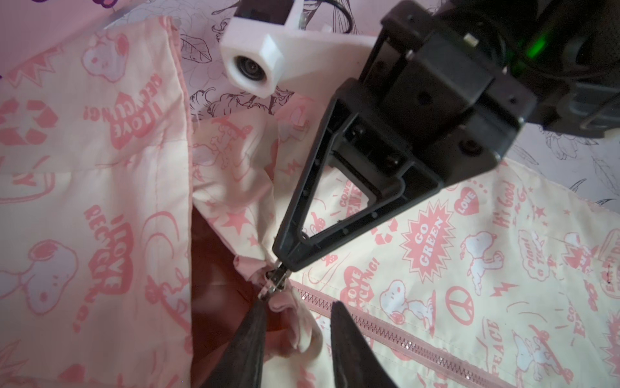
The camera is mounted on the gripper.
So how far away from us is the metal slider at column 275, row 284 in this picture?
Roughly 108 mm.
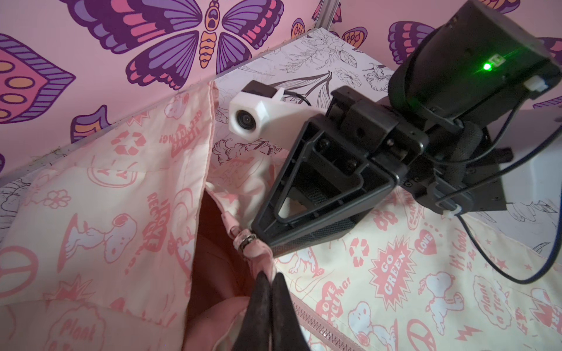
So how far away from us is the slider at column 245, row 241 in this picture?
Roughly 118 mm.
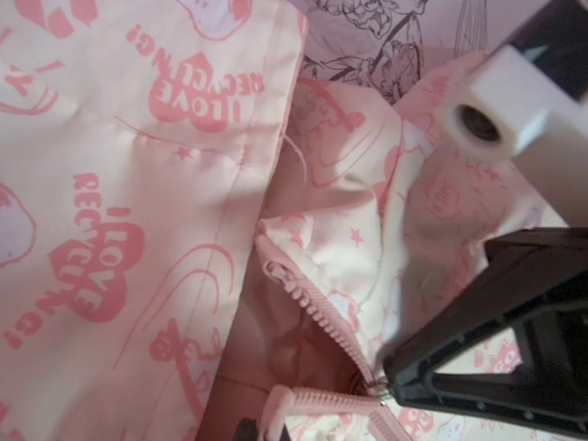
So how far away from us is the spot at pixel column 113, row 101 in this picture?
Roughly 114 mm.
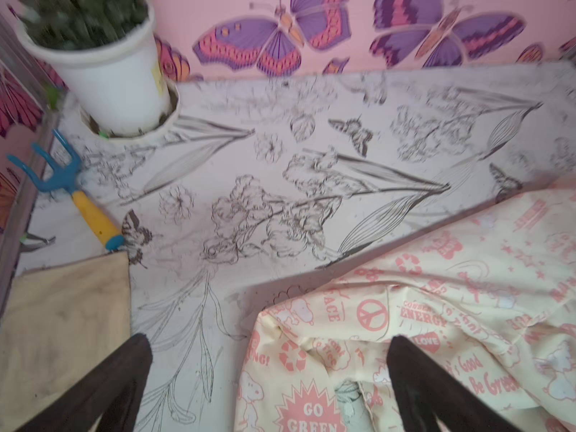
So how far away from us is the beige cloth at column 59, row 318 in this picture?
Roughly 266 mm.
